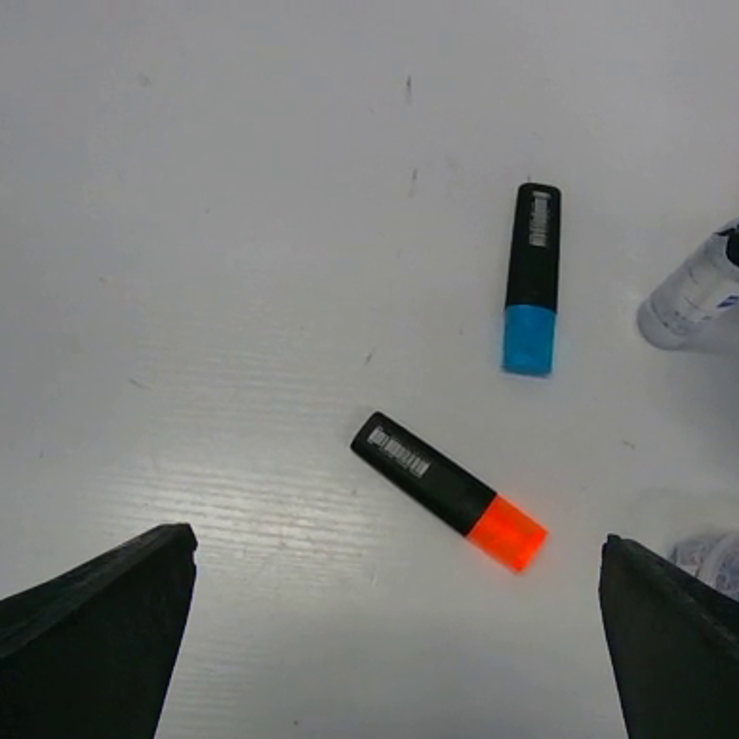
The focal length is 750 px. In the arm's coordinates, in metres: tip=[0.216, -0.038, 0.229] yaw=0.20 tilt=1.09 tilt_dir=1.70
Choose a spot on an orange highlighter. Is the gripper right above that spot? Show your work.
Orange highlighter: at (399, 456)
Spot straight below the gripper: (353, 586)
Error right in the image ≈ 0.020 m
Error up in the image ≈ 0.062 m
Image right, in the arm's axes = (cos(yaw), sin(yaw)) = (cos(0.20), sin(0.20)) = (0.980, 0.199)
Image up, in the arm's axes = (-sin(yaw), cos(yaw)) = (-0.199, 0.980)
Move = error right · image right + error up · image up = 0.020 · (0.980, 0.199) + 0.062 · (-0.199, 0.980) = (0.007, 0.065) m
New position = tip + move = (0.216, -0.038) + (0.007, 0.065) = (0.223, 0.027) m
Distance to move = √(0.007² + 0.065²) = 0.065 m
Lined up (within 0.02 m)? 0.065 ≥ 0.02, so no
